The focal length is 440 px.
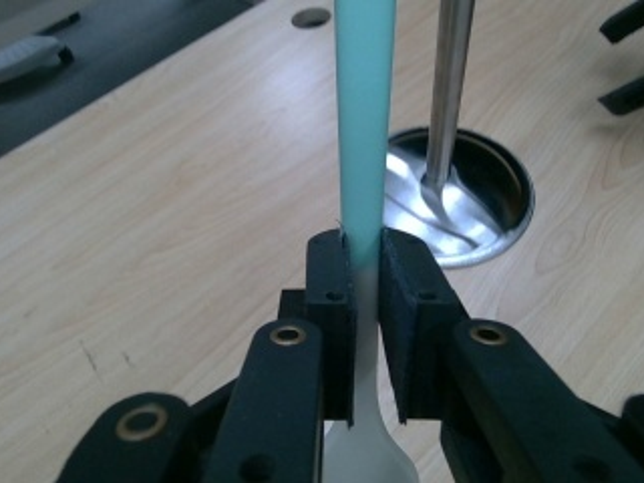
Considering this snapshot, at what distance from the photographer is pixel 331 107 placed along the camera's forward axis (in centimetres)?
42.8

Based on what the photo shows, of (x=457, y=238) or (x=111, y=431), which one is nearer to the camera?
(x=111, y=431)

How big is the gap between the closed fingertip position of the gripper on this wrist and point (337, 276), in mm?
30

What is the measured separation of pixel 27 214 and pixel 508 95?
1.506 feet

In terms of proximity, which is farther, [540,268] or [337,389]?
[540,268]

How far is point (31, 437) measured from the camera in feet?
0.918

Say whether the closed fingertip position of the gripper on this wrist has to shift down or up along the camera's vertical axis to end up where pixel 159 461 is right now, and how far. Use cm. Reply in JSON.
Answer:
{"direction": "down", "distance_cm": 1.8}

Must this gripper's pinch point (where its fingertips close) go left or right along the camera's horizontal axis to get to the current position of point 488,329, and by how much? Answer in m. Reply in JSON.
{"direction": "right", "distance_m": 0.019}

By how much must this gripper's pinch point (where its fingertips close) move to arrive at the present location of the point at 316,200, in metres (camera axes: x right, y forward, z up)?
(-0.013, 0.250, 0.042)

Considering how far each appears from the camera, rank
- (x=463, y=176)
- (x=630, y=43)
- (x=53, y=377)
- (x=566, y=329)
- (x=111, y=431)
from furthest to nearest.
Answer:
(x=630, y=43)
(x=463, y=176)
(x=53, y=377)
(x=566, y=329)
(x=111, y=431)

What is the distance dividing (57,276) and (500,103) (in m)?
0.413

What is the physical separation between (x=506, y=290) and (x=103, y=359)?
0.283 m

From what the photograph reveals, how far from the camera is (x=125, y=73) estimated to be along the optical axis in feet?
5.416

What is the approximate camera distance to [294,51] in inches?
19.37

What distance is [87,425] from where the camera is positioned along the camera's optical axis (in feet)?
0.920

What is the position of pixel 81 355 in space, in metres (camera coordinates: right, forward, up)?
(-0.172, 0.309, -0.081)

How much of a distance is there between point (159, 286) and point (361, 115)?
11.41 inches

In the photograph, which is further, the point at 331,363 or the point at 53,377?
the point at 53,377

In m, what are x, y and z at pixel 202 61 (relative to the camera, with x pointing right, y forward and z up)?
(-0.139, 0.506, 0.210)

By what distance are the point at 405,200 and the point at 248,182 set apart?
0.138 m

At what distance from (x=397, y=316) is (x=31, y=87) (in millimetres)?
2058

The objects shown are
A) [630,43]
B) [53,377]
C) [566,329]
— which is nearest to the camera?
[566,329]

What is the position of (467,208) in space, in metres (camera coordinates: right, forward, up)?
(0.111, 0.335, 0.025)

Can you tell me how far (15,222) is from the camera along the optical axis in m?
0.394

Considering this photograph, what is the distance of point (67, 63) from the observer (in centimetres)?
175.0

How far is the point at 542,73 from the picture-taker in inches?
16.41

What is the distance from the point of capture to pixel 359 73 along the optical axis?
0.256 feet
